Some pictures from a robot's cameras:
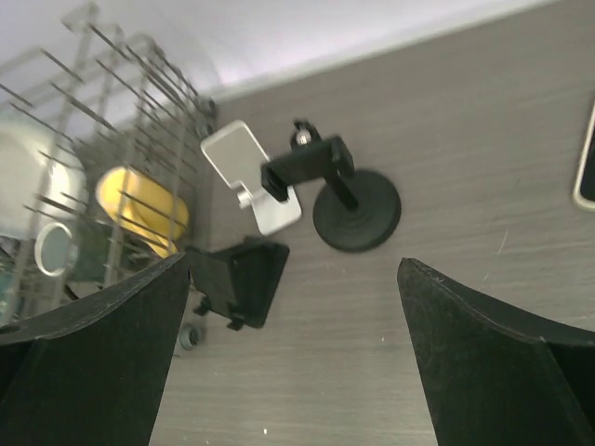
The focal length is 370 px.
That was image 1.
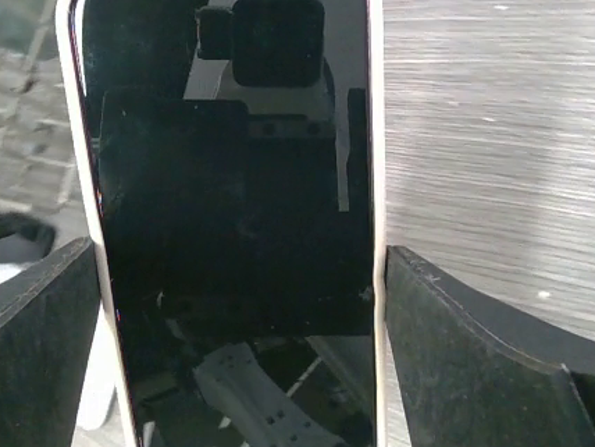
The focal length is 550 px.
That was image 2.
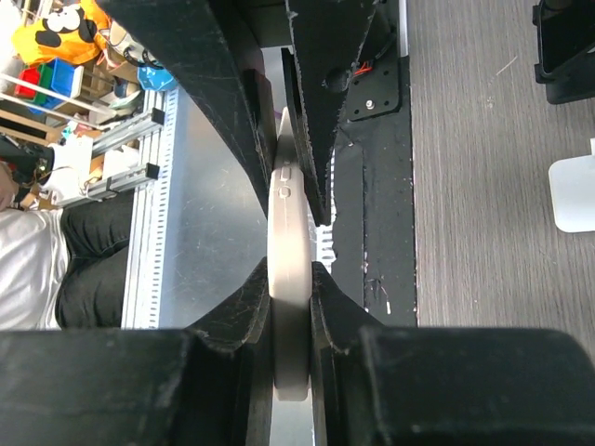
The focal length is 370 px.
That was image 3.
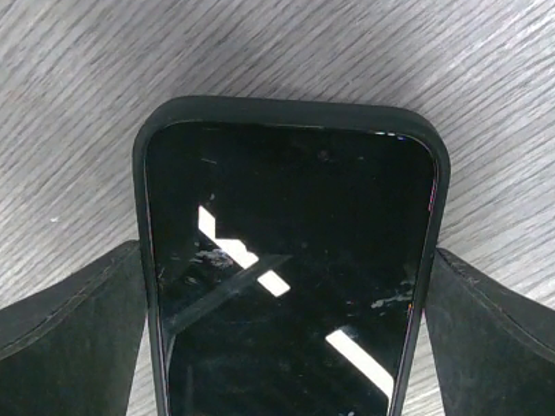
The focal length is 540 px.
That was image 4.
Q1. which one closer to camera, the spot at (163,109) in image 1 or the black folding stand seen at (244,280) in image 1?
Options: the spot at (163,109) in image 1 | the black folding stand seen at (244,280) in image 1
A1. the black folding stand seen at (244,280) in image 1

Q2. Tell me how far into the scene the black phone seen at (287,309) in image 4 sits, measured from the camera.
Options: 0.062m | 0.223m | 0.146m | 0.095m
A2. 0.146m

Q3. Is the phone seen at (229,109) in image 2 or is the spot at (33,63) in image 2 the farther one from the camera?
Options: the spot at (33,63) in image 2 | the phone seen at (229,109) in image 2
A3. the spot at (33,63) in image 2

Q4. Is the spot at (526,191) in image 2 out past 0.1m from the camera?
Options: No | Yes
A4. Yes

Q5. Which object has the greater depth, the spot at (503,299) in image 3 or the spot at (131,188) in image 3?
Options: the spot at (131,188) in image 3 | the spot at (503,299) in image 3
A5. the spot at (131,188) in image 3

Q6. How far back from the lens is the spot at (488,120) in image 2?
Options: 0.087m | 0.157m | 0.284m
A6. 0.284m

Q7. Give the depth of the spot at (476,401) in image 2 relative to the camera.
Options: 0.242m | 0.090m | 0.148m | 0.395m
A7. 0.090m

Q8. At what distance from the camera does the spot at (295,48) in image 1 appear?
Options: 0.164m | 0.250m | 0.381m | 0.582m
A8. 0.582m

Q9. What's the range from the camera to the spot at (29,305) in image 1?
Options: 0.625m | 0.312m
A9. 0.625m

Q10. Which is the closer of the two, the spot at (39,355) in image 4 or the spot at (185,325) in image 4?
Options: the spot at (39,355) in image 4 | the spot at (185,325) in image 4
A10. the spot at (39,355) in image 4

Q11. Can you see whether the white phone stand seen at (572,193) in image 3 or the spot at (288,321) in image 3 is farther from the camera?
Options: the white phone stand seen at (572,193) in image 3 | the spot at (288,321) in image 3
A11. the white phone stand seen at (572,193) in image 3

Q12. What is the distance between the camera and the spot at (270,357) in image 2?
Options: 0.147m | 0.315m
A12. 0.147m

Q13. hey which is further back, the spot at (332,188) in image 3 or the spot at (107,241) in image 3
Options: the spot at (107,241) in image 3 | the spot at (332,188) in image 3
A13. the spot at (107,241) in image 3

